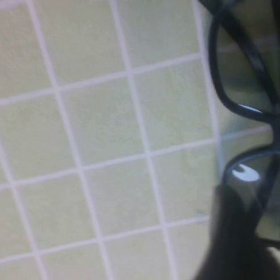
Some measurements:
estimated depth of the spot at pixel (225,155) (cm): 20.6
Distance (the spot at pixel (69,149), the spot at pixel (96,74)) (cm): 4.6
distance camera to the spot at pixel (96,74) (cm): 19.5
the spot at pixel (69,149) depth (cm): 20.6
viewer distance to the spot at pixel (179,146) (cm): 20.4
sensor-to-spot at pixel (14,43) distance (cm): 19.1
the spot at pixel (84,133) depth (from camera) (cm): 20.3
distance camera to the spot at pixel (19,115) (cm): 20.1
